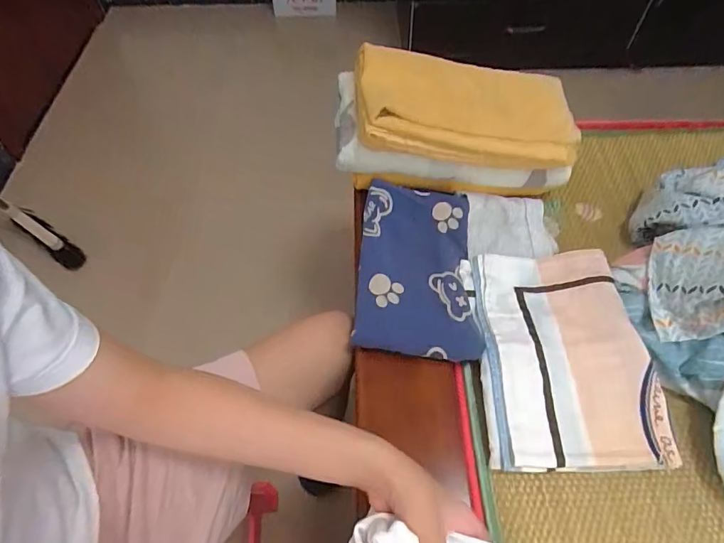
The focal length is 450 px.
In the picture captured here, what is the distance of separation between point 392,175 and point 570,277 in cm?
28.4

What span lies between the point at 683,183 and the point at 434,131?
0.396 meters

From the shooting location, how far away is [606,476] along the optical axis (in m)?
0.508

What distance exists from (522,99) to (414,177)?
0.570 ft

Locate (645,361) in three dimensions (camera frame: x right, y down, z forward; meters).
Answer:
(0.332, 0.105, 0.524)

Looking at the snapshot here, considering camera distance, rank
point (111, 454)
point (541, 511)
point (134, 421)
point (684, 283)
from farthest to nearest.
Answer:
1. point (684, 283)
2. point (541, 511)
3. point (111, 454)
4. point (134, 421)

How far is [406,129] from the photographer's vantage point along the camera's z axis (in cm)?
57.6

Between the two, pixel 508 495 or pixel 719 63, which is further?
pixel 719 63

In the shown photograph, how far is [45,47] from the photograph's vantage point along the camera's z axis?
145.9 centimetres

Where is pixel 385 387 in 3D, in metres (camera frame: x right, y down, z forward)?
(0.029, 0.142, 0.548)

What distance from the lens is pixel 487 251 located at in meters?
0.625

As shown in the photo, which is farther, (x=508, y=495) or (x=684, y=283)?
(x=684, y=283)

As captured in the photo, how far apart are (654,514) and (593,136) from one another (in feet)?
2.005

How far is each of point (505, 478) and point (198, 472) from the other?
0.331m

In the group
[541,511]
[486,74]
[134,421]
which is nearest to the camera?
[134,421]

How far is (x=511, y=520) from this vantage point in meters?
0.481

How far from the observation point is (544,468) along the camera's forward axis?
0.494 m

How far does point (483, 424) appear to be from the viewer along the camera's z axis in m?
0.524

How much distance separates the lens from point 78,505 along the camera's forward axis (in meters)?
0.386

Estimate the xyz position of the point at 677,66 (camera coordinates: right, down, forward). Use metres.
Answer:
(1.231, -0.801, 1.746)

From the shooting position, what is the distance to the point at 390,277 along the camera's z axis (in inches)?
22.79

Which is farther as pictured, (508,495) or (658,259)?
(658,259)

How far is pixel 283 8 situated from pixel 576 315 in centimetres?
168.4
